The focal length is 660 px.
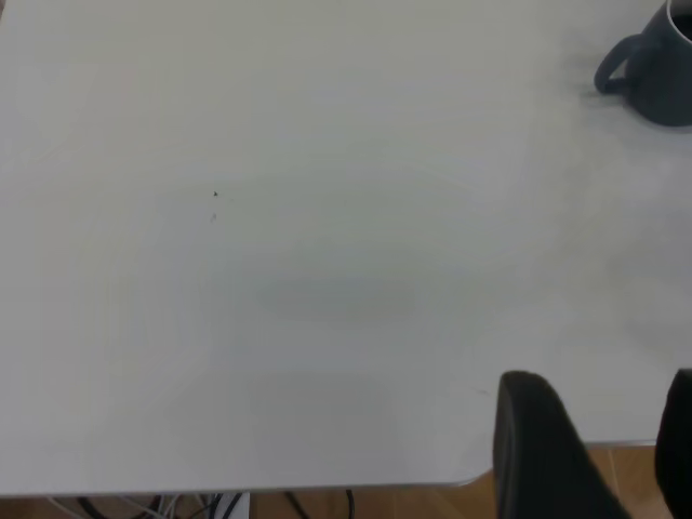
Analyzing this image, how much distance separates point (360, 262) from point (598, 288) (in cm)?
18.1

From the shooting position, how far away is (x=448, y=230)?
0.526 m

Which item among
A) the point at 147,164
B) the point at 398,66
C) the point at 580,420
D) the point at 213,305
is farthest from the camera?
the point at 398,66

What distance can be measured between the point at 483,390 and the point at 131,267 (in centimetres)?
28.1

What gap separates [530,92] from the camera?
585mm

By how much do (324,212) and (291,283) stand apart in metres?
0.068

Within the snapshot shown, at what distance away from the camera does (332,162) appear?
0.555m

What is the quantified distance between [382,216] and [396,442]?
17.9 cm

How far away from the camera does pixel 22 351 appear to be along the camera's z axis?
484mm

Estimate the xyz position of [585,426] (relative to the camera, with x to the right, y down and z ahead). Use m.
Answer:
(0.160, 0.110, 0.460)

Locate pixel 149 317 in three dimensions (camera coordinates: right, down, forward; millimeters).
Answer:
(-152, 37, 496)

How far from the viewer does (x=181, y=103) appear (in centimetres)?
58.1

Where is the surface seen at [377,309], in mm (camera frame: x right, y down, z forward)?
(18, 32, 497)

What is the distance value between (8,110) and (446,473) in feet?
1.545

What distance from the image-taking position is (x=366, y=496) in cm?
131.9

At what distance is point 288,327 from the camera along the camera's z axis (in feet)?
1.614

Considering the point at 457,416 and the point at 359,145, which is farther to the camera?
the point at 359,145

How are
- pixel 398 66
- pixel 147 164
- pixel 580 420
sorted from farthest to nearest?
pixel 398 66, pixel 147 164, pixel 580 420

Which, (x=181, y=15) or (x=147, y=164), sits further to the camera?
(x=181, y=15)

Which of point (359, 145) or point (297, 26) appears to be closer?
point (359, 145)

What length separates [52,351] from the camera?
0.484 meters

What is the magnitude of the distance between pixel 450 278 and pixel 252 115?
22.5 centimetres

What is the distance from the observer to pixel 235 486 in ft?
1.456
